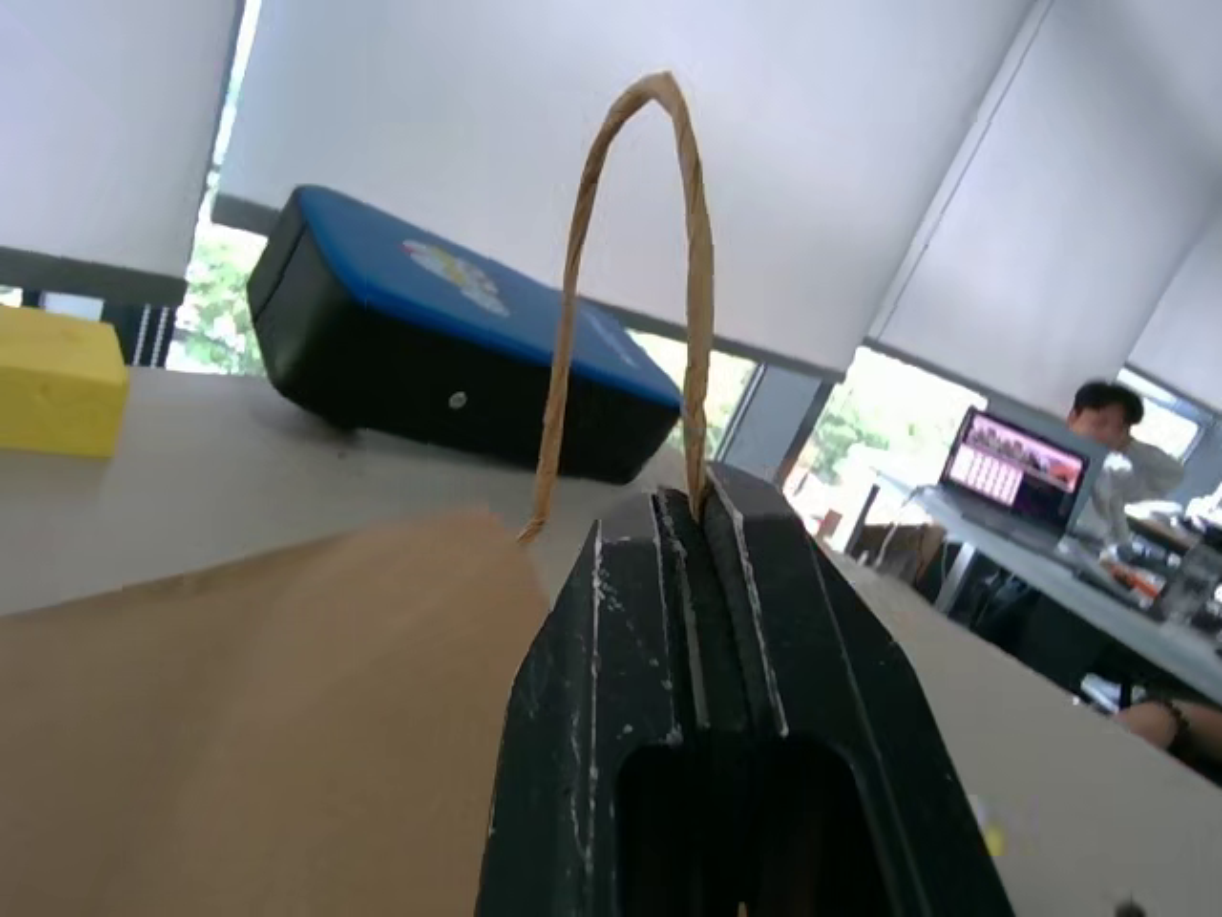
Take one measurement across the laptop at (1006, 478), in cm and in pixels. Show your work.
Actual span ≈ 27.3 cm
Edges: (950, 454), (1078, 510)
Apparent span = √((1078 − 950)² + (510 − 454)²) = 140 px
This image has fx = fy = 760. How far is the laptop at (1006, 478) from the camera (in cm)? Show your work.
Depth = focal length × actual span / apparent span = 760 × 27.3 / 140 = 148.2 cm
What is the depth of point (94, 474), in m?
0.40
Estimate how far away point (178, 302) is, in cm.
65.4
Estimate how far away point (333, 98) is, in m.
0.72
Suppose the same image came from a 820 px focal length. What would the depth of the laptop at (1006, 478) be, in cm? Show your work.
Depth = focal length × actual span / apparent span = 820 × 27.3 / 140 = 159.9 cm
